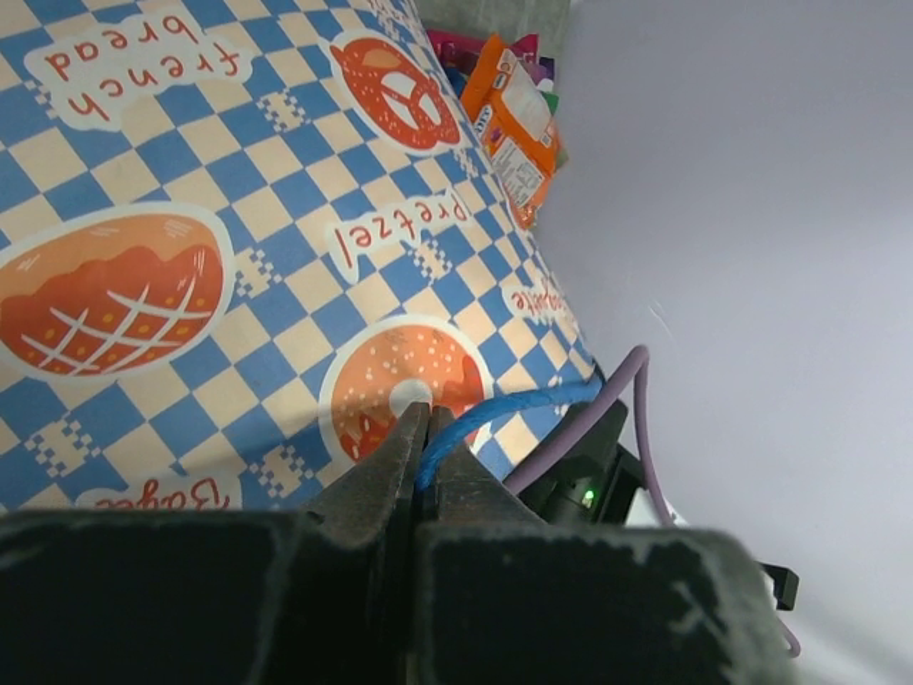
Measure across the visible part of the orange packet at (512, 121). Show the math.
Physical size: about 14.9 cm
Edges: (481, 54), (546, 192)
Size in pixels = sqrt((546 - 481)^2 + (192 - 54)^2) = 153 px
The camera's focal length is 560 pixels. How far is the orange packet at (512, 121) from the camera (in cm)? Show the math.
Distance = focal length * physical size / size in pixels = 560 * 14.9 / 153 = 54.5 cm
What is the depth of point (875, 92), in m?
0.688
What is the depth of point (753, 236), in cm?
77.4
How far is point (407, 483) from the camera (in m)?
0.093
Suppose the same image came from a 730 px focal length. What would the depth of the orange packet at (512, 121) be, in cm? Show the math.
Distance = focal length * physical size / size in pixels = 730 * 14.9 / 153 = 71.1 cm
